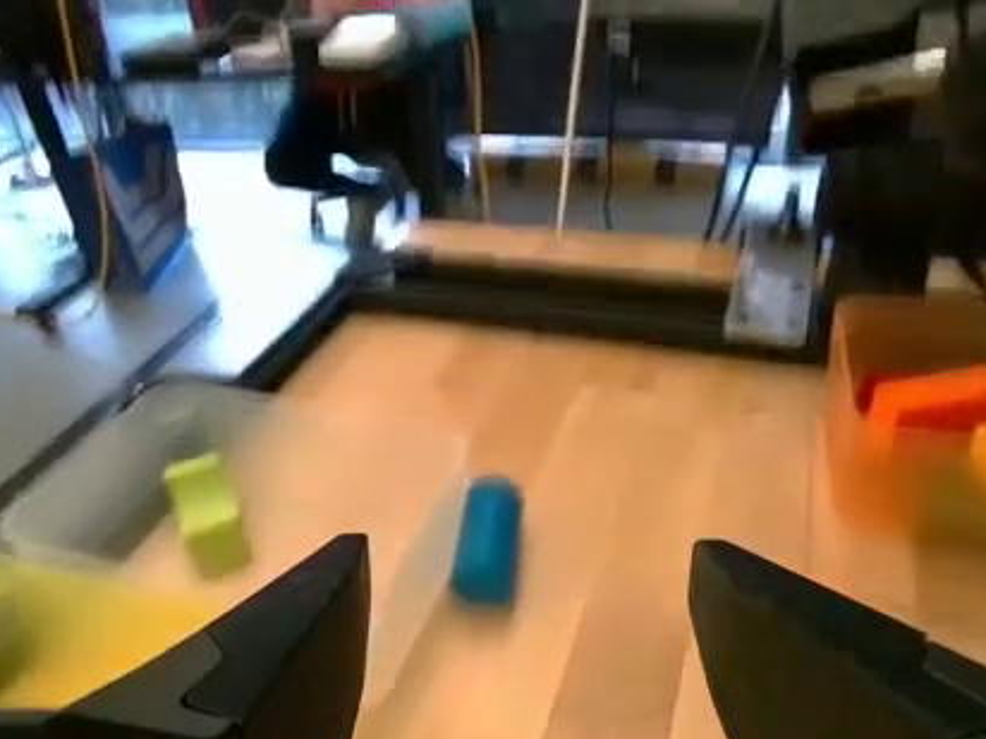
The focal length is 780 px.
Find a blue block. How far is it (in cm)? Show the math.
Location: (484, 536)
Opposite edges: (480, 607), (496, 477)
Apparent size = sqrt((496 - 480)^2 + (607 - 477)^2) = 131 px
Real size: about 6.6 cm
Distance = focal length * real size / apparent size = 780 * 6.6 / 131 = 39.3 cm
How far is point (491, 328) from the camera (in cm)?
57.4
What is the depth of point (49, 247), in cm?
310.1
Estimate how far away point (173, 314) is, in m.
2.571
